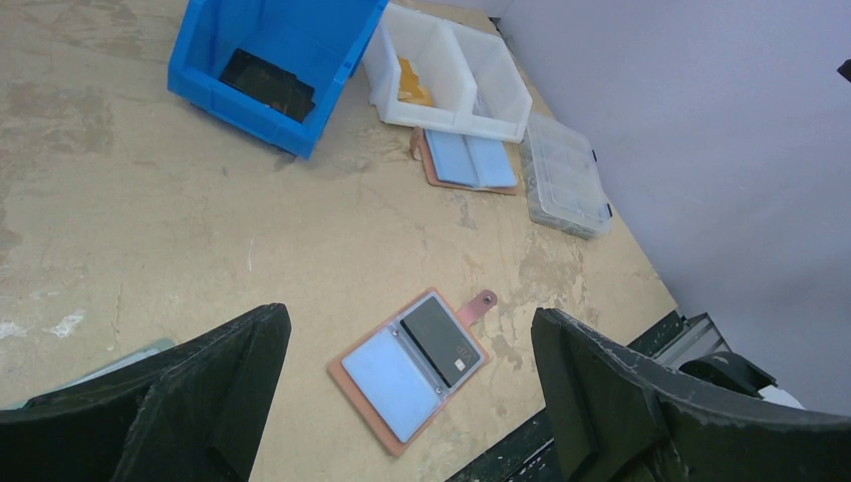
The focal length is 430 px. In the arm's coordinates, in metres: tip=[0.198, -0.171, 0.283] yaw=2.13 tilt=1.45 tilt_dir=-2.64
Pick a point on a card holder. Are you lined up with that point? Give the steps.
Card holder: pixel (379, 377)
Where the gripper would land if lowered vertically: (268, 440)
Gap right in the picture ~ 0.090 m
Gap up in the picture ~ 0.063 m
Picture right, in the arm's axes = (cos(yaw), sin(yaw)) = (cos(2.13), sin(2.13)) = (-0.531, 0.848)
Picture up, in the arm's axes = (-sin(yaw), cos(yaw)) = (-0.848, -0.531)
Move = gap right * picture right + gap up * picture up = 0.090 * (-0.531, 0.848) + 0.063 * (-0.848, -0.531) = (-0.101, 0.043) m
New position = tip + move = (0.198, -0.171) + (-0.101, 0.043) = (0.097, -0.128) m
Distance to move = sqrt((-0.101)**2 + 0.043**2) = 0.110 m
Lined up (within 0.02 m)? 0.110 >= 0.02, so no
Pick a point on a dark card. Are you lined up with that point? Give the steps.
Dark card: pixel (440, 336)
Where the gripper would land if lowered vertically: (268, 440)
Gap right in the picture ~ 0.152 m
Gap up in the picture ~ 0.113 m
Picture right, in the arm's axes = (cos(yaw), sin(yaw)) = (cos(2.13), sin(2.13)) = (-0.531, 0.848)
Picture up, in the arm's axes = (-sin(yaw), cos(yaw)) = (-0.848, -0.531)
Move = gap right * picture right + gap up * picture up = 0.152 * (-0.531, 0.848) + 0.113 * (-0.848, -0.531) = (-0.177, 0.069) m
New position = tip + move = (0.198, -0.171) + (-0.177, 0.069) = (0.021, -0.102) m
Distance to move = sqrt((-0.177)**2 + 0.069**2) = 0.190 m
Lined up (within 0.02 m)? 0.190 >= 0.02, so no
